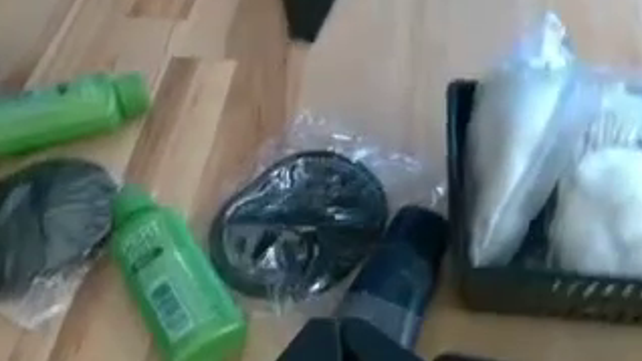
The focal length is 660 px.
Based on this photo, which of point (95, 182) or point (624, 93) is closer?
point (624, 93)

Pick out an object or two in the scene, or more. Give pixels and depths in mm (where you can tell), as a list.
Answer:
- clear-wrapped dark disc (297, 222)
- grey disc (21, 228): 325 mm

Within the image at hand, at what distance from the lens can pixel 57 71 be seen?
0.421 meters

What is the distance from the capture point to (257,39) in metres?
0.440

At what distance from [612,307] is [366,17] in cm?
25.7

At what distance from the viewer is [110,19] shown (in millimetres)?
457

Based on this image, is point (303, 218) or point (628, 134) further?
point (303, 218)

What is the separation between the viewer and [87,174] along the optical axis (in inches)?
13.84

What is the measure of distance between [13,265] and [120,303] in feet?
0.193

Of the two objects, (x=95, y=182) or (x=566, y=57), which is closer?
(x=566, y=57)

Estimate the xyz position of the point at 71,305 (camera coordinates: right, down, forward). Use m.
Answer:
(-0.120, 0.060, 0.305)

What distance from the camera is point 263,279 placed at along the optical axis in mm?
307

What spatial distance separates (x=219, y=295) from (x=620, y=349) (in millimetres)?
177

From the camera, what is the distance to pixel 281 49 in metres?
0.432

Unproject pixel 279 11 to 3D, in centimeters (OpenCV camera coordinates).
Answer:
(-2.9, -11.6, 46.1)

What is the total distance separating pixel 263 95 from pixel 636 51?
23.5 cm

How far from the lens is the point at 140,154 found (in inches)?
14.60

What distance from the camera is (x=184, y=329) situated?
0.270 metres
